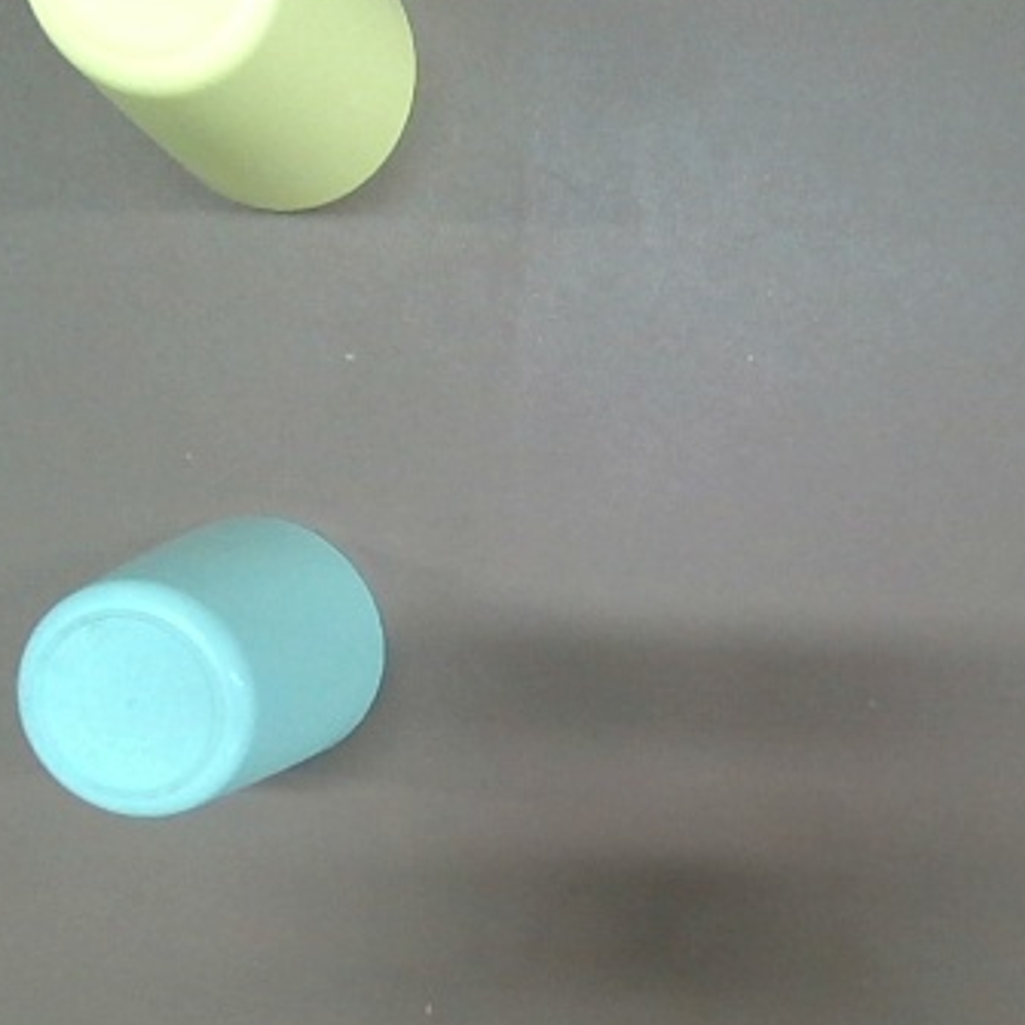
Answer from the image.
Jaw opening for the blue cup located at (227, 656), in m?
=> 0.059 meters
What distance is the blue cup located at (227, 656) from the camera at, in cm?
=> 26.8 centimeters
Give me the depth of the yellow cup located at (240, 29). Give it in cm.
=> 24.7 centimeters
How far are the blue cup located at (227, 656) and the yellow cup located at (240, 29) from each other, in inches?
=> 5.3 inches
